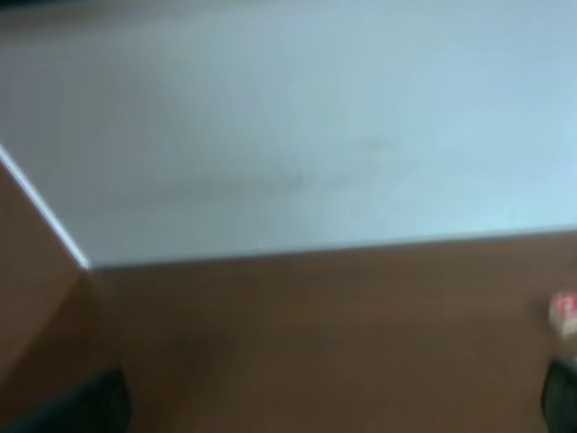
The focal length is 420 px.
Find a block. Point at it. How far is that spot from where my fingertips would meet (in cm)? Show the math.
Where the fingertips would meet: pixel (334, 384), depth ~ 9.5 cm
Block: pixel (567, 307), depth ~ 47.7 cm
Forward = object depth - fingertip depth = 47.7 - 9.5 = 38.2 cm
Right of the fingertips ~ 26.0 cm
Down from the fingertips ~ 4.9 cm
Straight-line distance = sqrt(forward**2 + right**2 + down**2) = sqrt(38.2**2 + 26.0**2 + 4.9**2) = 46.5 cm
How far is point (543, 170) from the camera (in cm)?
56.5
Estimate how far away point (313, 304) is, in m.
0.586
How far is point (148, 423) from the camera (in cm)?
48.2
